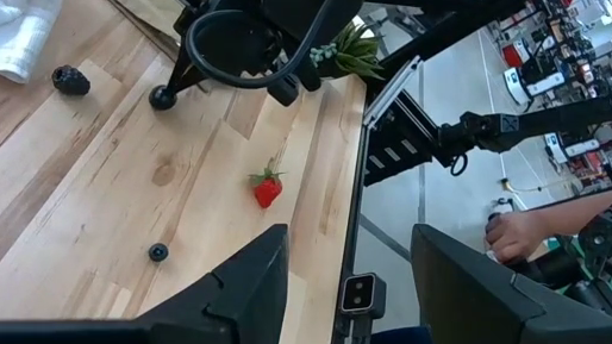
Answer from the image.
(1) which of the spot at pixel (283, 141) and the spot at pixel (395, 195) does the camera see from farther away
Solution: The spot at pixel (395, 195).
(2) Along the viewing direction, how far away is the spot at pixel (55, 172), in centimeters?
Solution: 30.8 cm.
(3) Is the spot at pixel (588, 43) more distant from the camera than 750 cm? (Y/N)
Solution: N.
(4) How far into the scene is the spot at pixel (106, 38), counting from the camera, in centimeters?
Solution: 38.5 cm.
(5) Taking 40 cm as the threshold, is the spot at pixel (350, 180) beyond it from the camera? (Y/N)
Solution: Y.
(6) How far away does the spot at pixel (360, 137) sit from the point where this was shot, in centimeters?
Solution: 66.7 cm.
(7) Estimate the distance that separates the spot at pixel (283, 141) and the spot at pixel (395, 195). [centimeters]
Solution: 226.3 cm.
